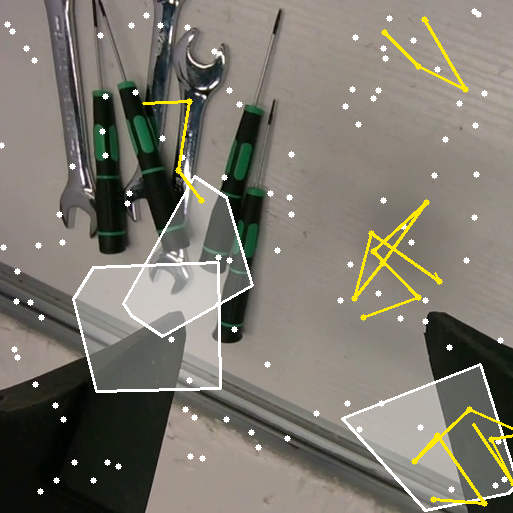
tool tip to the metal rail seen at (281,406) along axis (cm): 3
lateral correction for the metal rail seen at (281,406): left
